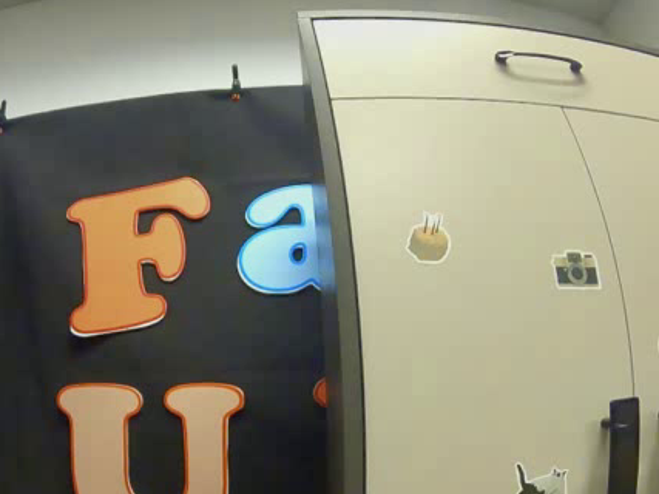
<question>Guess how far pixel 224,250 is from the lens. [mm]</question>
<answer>893</answer>
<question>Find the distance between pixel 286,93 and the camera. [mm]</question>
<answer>1069</answer>
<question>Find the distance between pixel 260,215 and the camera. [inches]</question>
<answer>36.4</answer>
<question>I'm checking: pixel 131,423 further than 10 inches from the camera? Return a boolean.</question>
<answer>True</answer>
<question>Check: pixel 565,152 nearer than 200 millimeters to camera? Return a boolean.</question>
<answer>False</answer>
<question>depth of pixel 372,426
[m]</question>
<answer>0.367</answer>
